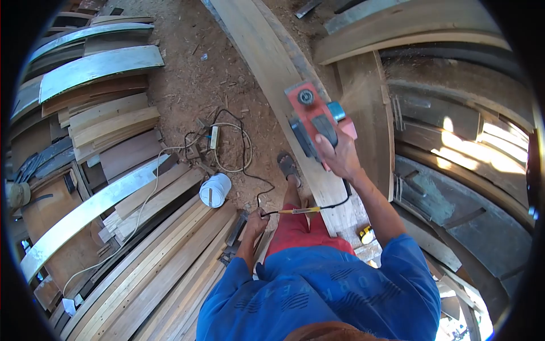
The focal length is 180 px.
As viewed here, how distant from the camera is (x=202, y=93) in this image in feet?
3.686

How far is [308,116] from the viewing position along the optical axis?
410mm

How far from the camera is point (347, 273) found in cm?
27.8

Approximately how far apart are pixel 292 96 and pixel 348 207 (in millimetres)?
425

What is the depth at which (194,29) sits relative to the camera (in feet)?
3.096

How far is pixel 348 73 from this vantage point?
28.35 inches

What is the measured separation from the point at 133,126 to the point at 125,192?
1.608 ft

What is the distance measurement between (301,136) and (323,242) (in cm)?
40.5

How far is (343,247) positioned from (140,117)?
156.6cm

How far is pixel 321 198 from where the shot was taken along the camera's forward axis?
22.70 inches

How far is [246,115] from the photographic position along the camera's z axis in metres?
1.144

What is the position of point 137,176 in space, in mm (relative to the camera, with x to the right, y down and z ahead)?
(-1005, 24, 1015)

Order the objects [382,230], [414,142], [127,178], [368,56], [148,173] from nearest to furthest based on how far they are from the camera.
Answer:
[382,230] < [368,56] < [414,142] < [127,178] < [148,173]

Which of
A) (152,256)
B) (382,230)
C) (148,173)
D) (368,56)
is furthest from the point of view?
(148,173)

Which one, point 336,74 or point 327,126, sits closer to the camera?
point 327,126

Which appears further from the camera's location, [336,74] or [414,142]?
[336,74]

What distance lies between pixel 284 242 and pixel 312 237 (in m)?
0.110

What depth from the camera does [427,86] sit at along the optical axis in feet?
1.225

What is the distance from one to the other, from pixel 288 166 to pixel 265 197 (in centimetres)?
31.4

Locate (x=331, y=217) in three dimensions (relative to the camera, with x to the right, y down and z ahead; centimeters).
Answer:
(21.4, 16.2, 60.3)

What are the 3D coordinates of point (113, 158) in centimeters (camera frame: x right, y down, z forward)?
(-124.2, -11.5, 93.1)

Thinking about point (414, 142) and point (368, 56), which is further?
point (414, 142)

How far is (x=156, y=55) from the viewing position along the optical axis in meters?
0.979
